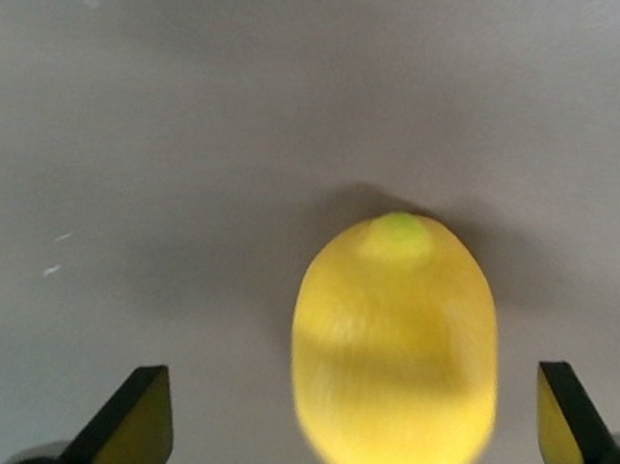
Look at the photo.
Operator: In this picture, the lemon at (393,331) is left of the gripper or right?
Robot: Should be right.
